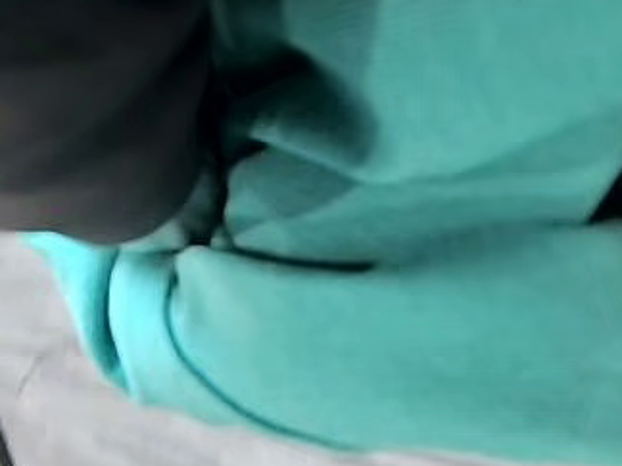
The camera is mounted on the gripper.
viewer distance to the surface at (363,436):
9.3 cm
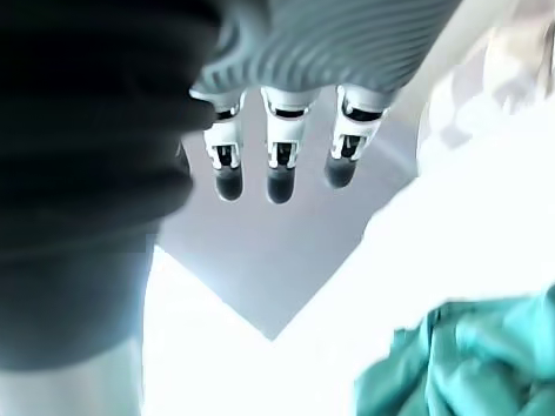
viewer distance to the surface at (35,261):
5.2 cm
